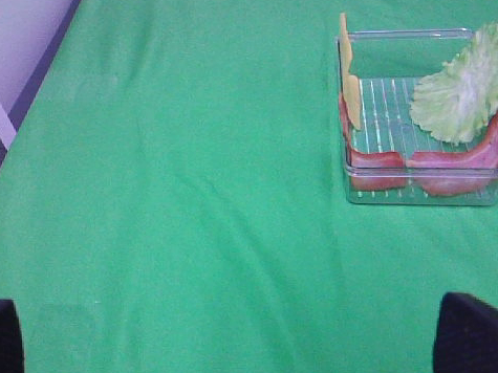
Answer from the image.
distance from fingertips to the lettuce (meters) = 0.43
